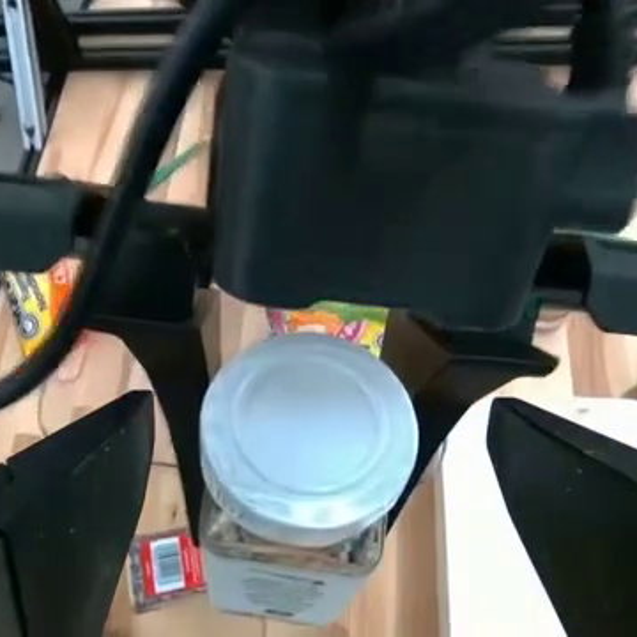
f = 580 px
Input: What movement along the gripper's own three axes takes its tips to the white lid at (308,434)? Give it in inches.
Output: 0.1 in left / 0.2 in down / 0.1 in forward.
